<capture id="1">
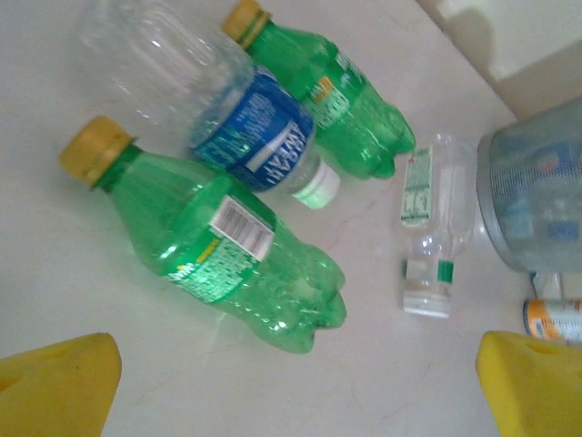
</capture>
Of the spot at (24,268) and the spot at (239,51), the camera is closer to the spot at (24,268).
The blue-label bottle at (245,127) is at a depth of 18 cm.
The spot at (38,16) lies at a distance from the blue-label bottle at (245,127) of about 12 cm.
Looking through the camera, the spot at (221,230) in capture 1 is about 16 cm away.
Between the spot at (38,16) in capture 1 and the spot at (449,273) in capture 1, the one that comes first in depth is the spot at (38,16) in capture 1.
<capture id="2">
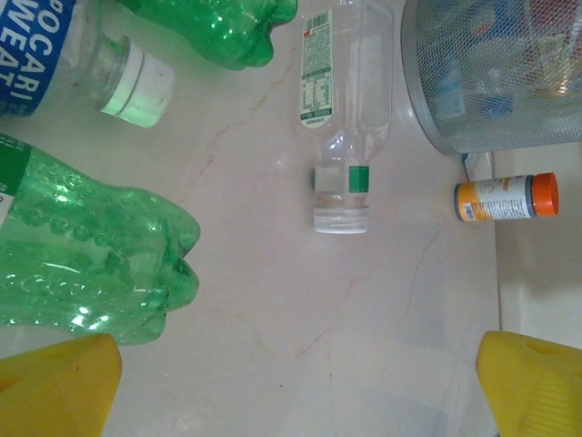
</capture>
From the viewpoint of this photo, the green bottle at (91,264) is 12 cm away.
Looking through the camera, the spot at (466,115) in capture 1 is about 50 cm away.
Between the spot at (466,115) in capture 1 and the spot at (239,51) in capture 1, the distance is 41 cm.
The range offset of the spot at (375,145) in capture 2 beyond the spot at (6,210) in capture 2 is 16 cm.
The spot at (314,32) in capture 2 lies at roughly 24 cm from the camera.
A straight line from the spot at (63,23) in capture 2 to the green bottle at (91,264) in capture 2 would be 8 cm long.
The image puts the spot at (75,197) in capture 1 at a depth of 18 cm.
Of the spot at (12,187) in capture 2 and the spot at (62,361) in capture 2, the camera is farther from the spot at (12,187) in capture 2.
